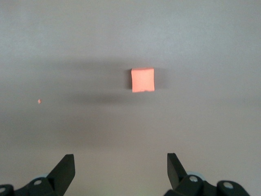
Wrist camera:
The orange block near x=142, y=80 — how wide is it in reality, in inches?

2.4 in

